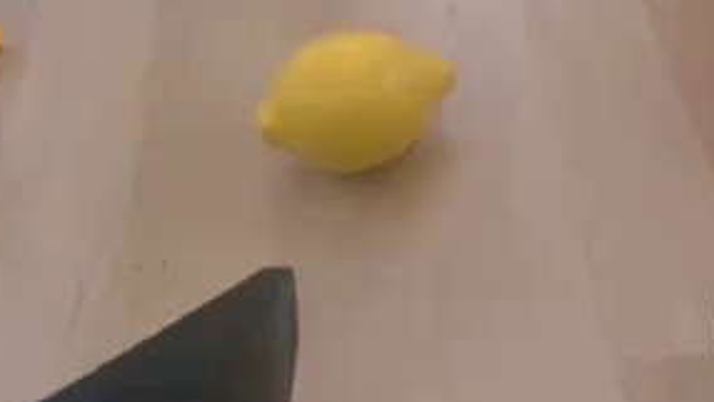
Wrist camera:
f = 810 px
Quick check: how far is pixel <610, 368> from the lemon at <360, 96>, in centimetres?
10.5cm
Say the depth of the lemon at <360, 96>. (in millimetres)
240mm
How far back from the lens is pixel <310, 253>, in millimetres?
251mm
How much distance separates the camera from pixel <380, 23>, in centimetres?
31.0cm
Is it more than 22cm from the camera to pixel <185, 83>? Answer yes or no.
yes
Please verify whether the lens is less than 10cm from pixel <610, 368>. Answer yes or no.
no
